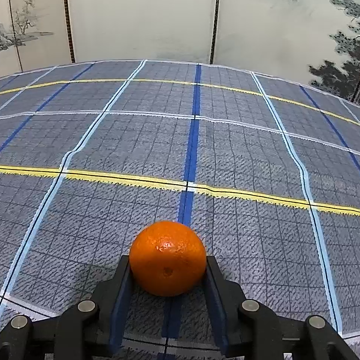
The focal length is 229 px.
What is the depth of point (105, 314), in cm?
7.3
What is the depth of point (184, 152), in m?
0.193
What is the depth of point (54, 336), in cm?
6.4
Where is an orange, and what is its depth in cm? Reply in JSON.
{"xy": [168, 249], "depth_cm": 9.9}
